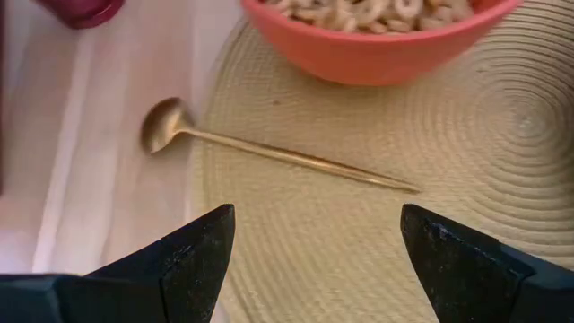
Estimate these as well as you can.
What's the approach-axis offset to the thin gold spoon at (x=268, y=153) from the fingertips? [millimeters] 76 mm forward.
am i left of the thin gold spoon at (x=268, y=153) No
